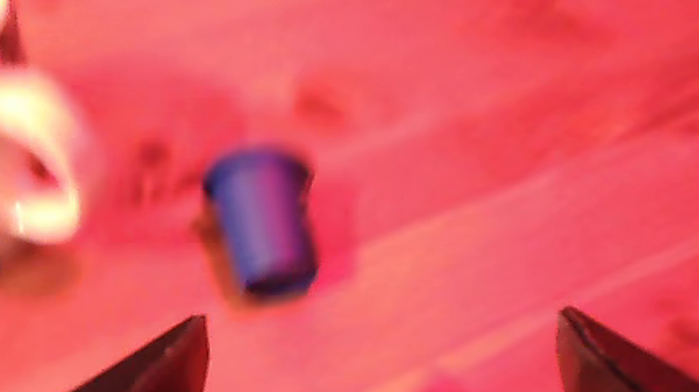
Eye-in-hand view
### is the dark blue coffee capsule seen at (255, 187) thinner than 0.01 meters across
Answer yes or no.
No

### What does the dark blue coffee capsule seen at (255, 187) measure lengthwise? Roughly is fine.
I make the dark blue coffee capsule seen at (255, 187) about 4 centimeters.

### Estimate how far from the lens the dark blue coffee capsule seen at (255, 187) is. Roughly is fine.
It's 22 centimeters away.

